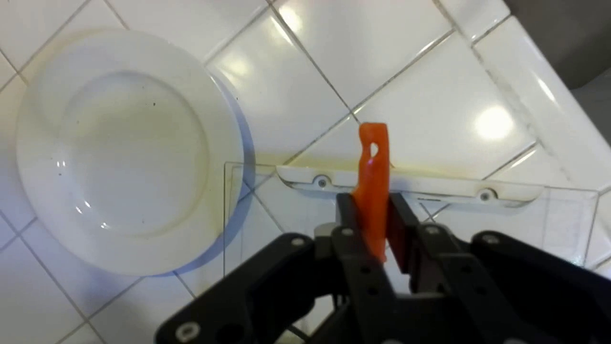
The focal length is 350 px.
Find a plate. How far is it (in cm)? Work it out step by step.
Position in the image: (134, 157)
Endpoints: (93, 264), (158, 37)
Apparent span = √((158 - 93)² + (264 - 37)²) = 236 px
Real span ≈ 21.2 cm
Distance = focal length · real span / apparent span = 350 · 21.2 / 236 = 31.4 cm
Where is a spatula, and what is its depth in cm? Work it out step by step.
Position in the image: (376, 165)
Endpoints: (352, 191), (388, 193)
Apparent span = √((388 - 352)² + (193 - 191)²) = 36 px
Real span ≈ 1.7 cm
Distance = focal length · real span / apparent span = 350 · 1.7 / 36 = 16.5 cm
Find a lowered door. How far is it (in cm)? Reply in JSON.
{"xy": [481, 222], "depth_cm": 29.4}
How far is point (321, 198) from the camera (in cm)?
30.9
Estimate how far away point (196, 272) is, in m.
0.336
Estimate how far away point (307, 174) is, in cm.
27.0
